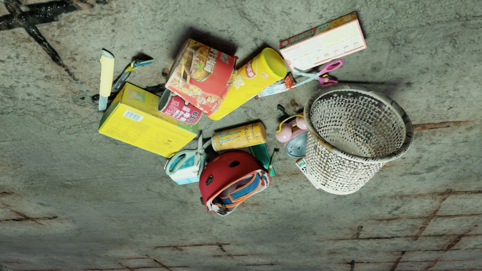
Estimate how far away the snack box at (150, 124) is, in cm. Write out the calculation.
Opposite edges: (111, 102), (193, 138)
Physical size parallel to the image plane ≈ 23.3 cm
Size in pixels = √((193 − 111)² + (138 − 102)²) = 90 px
Focal length ≈ 350 px
Distance = focal length × physical size ÷ size in pixels = 350 × 23.3 ÷ 90 = 90.6 cm
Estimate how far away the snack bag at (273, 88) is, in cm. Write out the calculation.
Opposite edges: (255, 98), (292, 74)
Physical size parallel to the image plane ≈ 10.3 cm
Size in pixels = √((292 − 255)² + (98 − 74)²) = 44 px
Distance = focal length × physical size ÷ size in pixels = 350 × 10.3 ÷ 44 = 81.9 cm
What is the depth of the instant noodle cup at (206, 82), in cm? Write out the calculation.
Opposite edges: (235, 56), (206, 115)
Physical size parallel to the image plane ≈ 13.4 cm
Size in pixels = √((235 − 206)² + (115 − 56)²) = 66 px
Distance = focal length × physical size ÷ size in pixels = 350 × 13.4 ÷ 66 = 71.1 cm
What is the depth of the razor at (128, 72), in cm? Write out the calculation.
Opposite edges: (112, 88), (151, 58)
Physical size parallel to the image plane ≈ 11.1 cm
Size in pixels = √((151 − 112)² + (88 − 58)²) = 49 px
Distance = focal length × physical size ÷ size in pixels = 350 × 11.1 ÷ 49 = 79.3 cm
